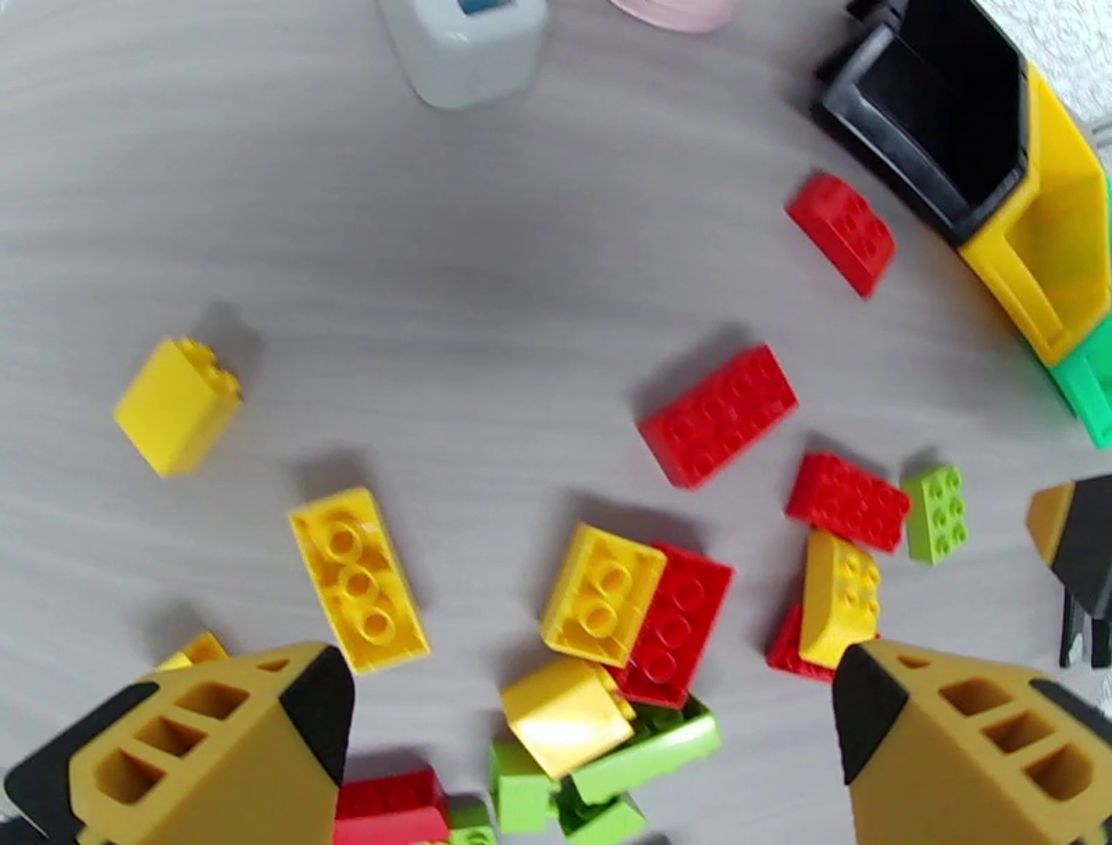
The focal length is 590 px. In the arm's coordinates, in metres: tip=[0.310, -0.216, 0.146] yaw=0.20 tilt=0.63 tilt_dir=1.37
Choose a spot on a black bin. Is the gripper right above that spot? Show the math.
Black bin: at (925, 89)
Where the gripper would land: (479, 568)
Offset right in the image ≈ 0.290 m
Offset up in the image ≈ 0.300 m
Image right, in the arm's axes = (cos(yaw), sin(yaw)) = (cos(0.20), sin(0.20)) = (0.980, 0.199)
Image up, in the arm's axes = (-sin(yaw), cos(yaw)) = (-0.199, 0.980)
Move = offset right · image right + offset up · image up = 0.290 · (0.980, 0.199) + 0.300 · (-0.199, 0.980) = (0.224, 0.352) m
New position = tip + move = (0.310, -0.216) + (0.224, 0.352) = (0.534, 0.136) m
Length of the move = √(0.224² + 0.352²) = 0.417 m
Lined up (within 0.02 m)? 0.417 ≥ 0.02, so no
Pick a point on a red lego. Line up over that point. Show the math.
Red lego: at (692, 435)
Where the gripper would land: (479, 568)
Offset right in the image ≈ 0.079 m
Offset up in the image ≈ 0.052 m
Image right, in the arm's axes = (cos(yaw), sin(yaw)) = (cos(0.20), sin(0.20)) = (0.980, 0.199)
Image up, in the arm's axes = (-sin(yaw), cos(yaw)) = (-0.199, 0.980)
Move = offset right · image right + offset up · image up = 0.079 · (0.980, 0.199) + 0.052 · (-0.199, 0.980) = (0.067, 0.067) m
New position = tip + move = (0.310, -0.216) + (0.067, 0.067) = (0.377, -0.149) m
Length of the move = √(0.067² + 0.067²) = 0.095 m
Lined up to begin with (within 0.02 m)? 0.095 ≥ 0.02, so no
